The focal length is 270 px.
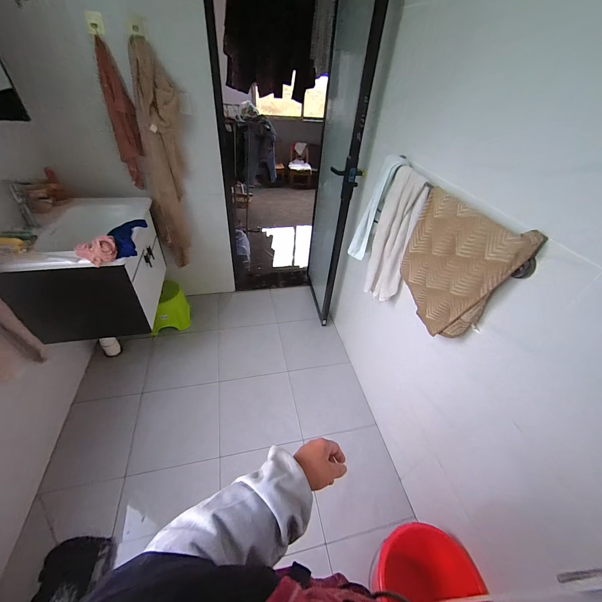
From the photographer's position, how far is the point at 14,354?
102.9 cm

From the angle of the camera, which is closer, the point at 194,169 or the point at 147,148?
the point at 147,148

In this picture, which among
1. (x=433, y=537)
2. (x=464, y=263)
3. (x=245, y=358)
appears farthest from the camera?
(x=245, y=358)

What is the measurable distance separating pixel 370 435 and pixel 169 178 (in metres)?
1.658

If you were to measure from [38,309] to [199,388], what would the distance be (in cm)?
78.4

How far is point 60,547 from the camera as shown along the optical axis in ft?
3.248

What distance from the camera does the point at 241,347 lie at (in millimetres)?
1722

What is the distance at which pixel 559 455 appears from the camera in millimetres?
602

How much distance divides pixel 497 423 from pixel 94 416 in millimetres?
1712

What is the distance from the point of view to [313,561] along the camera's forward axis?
1004 mm

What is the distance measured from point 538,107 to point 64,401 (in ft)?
6.897

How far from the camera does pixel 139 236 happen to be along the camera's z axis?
1223 millimetres

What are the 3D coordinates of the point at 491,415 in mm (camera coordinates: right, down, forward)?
(524, 314, 752)

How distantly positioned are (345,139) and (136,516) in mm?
1766

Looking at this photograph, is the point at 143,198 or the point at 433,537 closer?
the point at 433,537

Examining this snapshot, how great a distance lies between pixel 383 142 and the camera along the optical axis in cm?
111.4

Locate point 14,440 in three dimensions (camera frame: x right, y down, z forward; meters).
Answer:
(-1.098, 0.533, 1.048)

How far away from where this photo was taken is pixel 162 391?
58.98 inches

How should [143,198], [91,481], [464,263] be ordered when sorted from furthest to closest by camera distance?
[143,198] > [91,481] > [464,263]

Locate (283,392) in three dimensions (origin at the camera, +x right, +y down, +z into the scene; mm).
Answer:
(-96, 509, 1518)

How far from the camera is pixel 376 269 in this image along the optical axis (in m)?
1.087

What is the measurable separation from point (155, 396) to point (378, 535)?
1.221 metres

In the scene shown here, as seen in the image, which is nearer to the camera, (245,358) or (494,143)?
(494,143)
